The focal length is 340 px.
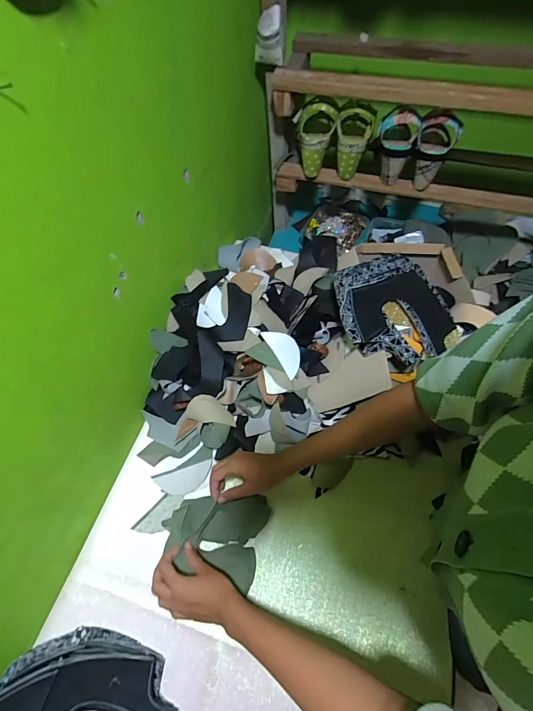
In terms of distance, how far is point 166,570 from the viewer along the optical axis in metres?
0.490

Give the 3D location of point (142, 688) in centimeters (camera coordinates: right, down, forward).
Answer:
(-17.3, 46.1, 47.4)

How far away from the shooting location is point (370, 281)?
629mm

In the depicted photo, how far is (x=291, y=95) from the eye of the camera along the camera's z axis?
0.711m

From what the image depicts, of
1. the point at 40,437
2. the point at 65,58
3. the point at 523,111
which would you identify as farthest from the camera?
the point at 523,111

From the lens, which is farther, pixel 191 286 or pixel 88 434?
pixel 191 286

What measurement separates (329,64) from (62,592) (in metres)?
1.205

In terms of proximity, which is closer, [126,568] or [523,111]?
[126,568]

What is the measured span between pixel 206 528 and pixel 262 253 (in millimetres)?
566

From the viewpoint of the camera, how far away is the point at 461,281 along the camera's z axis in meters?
0.698

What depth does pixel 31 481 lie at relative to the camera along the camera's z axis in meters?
0.459

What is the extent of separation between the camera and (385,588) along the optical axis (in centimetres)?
54.0

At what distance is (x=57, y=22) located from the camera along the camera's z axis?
12.39 inches

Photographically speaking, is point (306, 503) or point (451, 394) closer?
point (451, 394)

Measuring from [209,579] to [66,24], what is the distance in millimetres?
654

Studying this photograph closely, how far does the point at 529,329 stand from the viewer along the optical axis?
26.9cm

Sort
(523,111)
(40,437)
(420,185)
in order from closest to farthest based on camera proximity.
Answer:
(40,437), (523,111), (420,185)

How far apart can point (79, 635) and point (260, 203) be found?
1070 millimetres

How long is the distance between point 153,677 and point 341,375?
549 millimetres

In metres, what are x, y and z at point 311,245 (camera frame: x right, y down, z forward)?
(0.101, -0.245, 0.757)

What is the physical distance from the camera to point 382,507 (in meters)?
0.599

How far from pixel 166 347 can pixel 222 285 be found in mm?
165

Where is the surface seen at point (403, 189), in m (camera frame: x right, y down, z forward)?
(0.322, -0.390, 0.804)
